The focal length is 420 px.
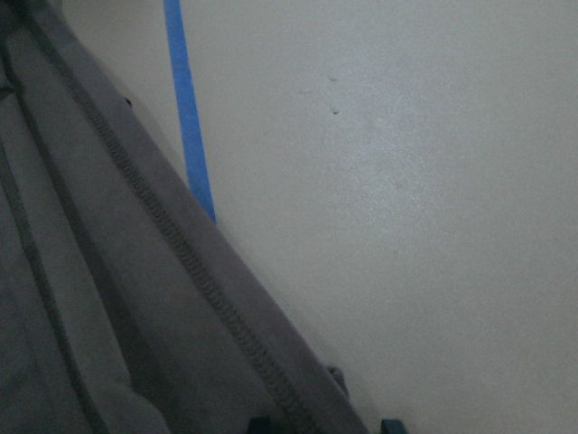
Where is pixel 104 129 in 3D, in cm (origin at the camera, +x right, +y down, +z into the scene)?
(-9.4, -4.3, 21.1)

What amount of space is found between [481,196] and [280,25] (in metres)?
0.147

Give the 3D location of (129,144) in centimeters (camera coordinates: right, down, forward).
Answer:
(-7.9, -3.5, 20.6)

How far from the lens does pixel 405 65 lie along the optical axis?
0.731 ft

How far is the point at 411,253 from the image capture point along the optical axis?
0.180m

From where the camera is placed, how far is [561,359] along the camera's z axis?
158mm

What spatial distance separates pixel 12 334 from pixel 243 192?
0.375 feet

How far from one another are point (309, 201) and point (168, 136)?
0.082 meters

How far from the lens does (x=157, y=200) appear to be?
0.629 feet

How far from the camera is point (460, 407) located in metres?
0.154

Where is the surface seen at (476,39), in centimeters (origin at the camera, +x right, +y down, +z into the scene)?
(10.1, -9.6, 22.7)

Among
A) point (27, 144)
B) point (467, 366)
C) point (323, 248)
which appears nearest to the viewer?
point (467, 366)

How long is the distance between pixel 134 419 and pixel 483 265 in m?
0.151

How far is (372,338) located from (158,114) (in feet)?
0.509

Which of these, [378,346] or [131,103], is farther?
[131,103]

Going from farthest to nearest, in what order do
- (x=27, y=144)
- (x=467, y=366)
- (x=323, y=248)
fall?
(x=27, y=144) > (x=323, y=248) > (x=467, y=366)

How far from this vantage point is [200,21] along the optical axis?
24.8 cm

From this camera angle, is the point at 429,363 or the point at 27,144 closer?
the point at 429,363

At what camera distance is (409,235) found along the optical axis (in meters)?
0.184

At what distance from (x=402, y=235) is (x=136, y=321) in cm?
11.9

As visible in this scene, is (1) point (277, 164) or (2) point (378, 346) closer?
(2) point (378, 346)

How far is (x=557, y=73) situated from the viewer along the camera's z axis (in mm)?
213

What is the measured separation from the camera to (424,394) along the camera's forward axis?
15.7cm
